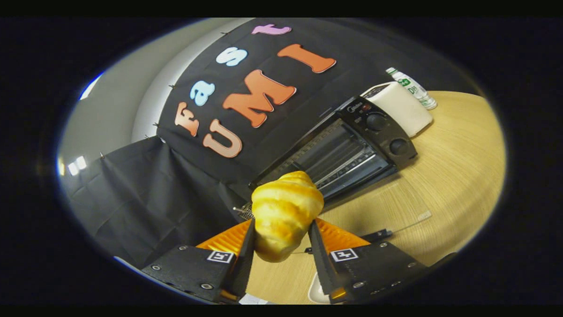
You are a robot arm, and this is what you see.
Q1. Please report the distance between the lens and point (x=187, y=91). Use centimetres. A rough figure will do. Leave out the unit.
A1. 85

Q2. Give the 3D distance separating point (x=302, y=116) and point (x=301, y=229). Use centimetres. A rough figure will do. Leave out the unit.
A2. 76

Q3. camera to point (x=204, y=216) distance pls
Use centimetres. A rough figure will do. Leave out the unit.
A3. 96

Q4. camera to point (x=295, y=239) longer than camera to point (x=302, y=116)? Yes or no?
A4. no

Q5. I'd like the distance from the camera to point (x=301, y=229). Use centimetres. A rough figure will do. Leave out the unit.
A5. 12

Q6. How far off is point (x=294, y=86) from whoever took this picture in centimetres? A rough figure will do. Leave out the unit.
A6. 73

Q7. If I drew a straight line from point (x=295, y=239) to point (x=169, y=231), how long would it be in centimetres? A rough figure will do. Leave out the unit.
A7. 101

